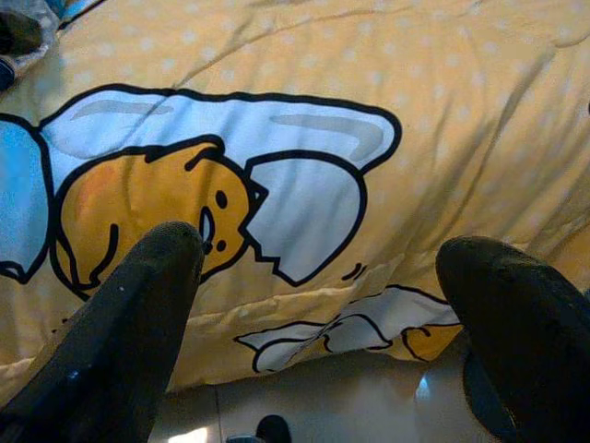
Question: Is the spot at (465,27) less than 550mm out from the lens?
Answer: Yes

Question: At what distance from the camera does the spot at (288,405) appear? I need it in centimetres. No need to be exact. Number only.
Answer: 68

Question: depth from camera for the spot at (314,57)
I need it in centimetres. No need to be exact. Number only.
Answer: 25

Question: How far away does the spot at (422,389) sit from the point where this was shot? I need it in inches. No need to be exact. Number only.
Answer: 27

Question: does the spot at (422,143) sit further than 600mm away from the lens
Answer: No

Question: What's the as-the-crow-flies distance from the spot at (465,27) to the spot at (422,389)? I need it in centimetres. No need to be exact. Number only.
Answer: 62

